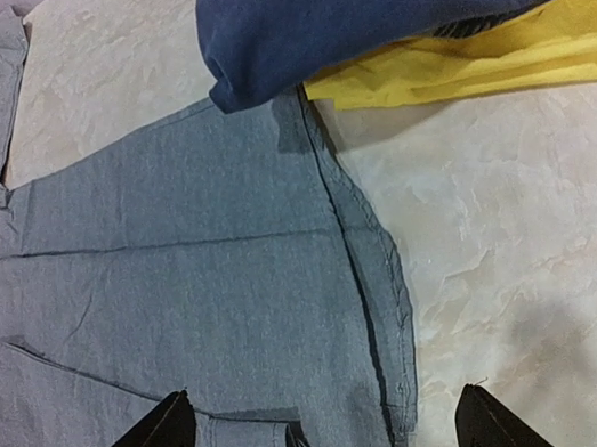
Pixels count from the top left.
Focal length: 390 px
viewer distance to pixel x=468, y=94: 7.5 inches
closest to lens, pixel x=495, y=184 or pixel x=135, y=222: pixel x=495, y=184
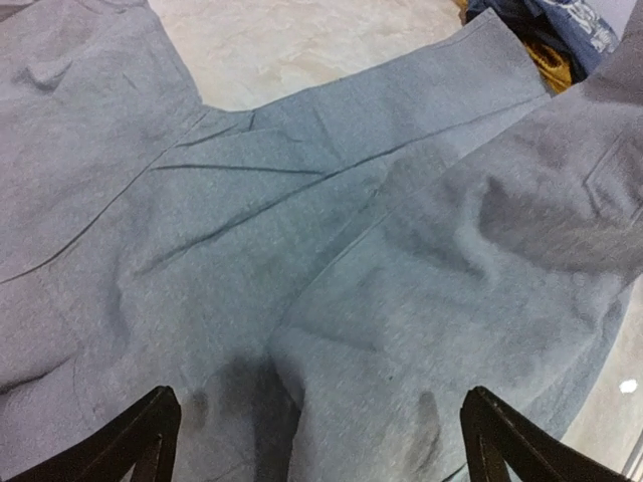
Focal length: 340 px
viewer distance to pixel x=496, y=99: 11.6 inches
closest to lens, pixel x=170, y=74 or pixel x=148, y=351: pixel x=148, y=351
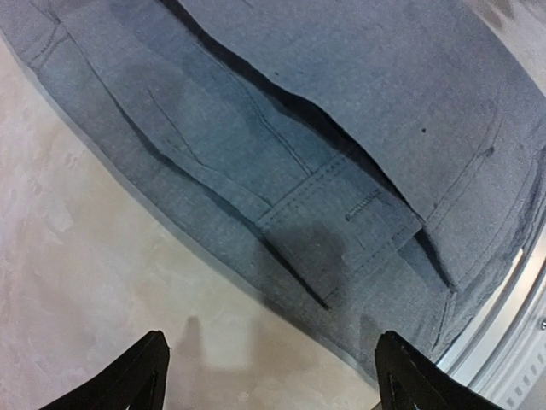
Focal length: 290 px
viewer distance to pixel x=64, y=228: 5.0 inches
